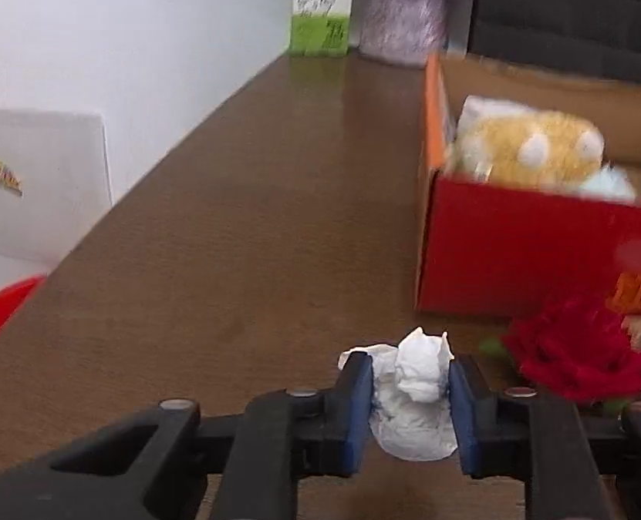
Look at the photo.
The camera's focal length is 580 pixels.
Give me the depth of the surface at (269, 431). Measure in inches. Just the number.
3.5
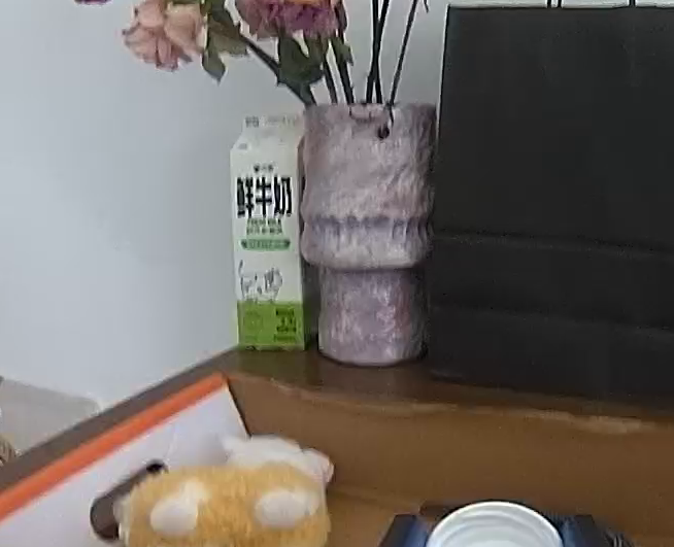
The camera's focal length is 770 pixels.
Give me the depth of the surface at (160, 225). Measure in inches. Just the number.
37.4
